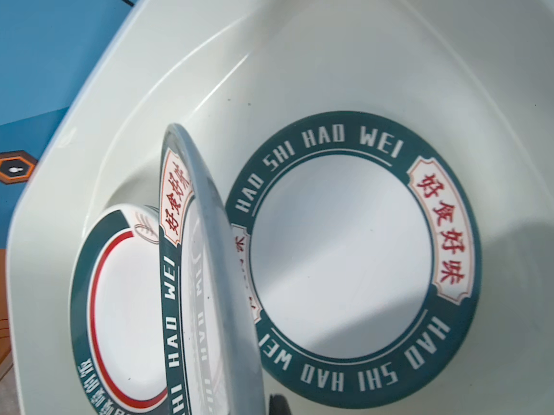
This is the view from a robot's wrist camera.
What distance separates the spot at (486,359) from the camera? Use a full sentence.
The distance from the camera to the spot at (486,359) is 177 millimetres.
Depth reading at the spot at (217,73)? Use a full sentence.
The range from the camera to the spot at (217,73) is 285 millimetres.
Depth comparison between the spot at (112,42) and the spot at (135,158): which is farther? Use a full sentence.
Out of the spot at (112,42) and the spot at (135,158), the one further from the camera is the spot at (135,158).
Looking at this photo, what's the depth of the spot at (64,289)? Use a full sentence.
Looking through the camera, the spot at (64,289) is about 367 millimetres away.
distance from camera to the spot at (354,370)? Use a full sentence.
Looking through the camera, the spot at (354,370) is about 205 millimetres away.
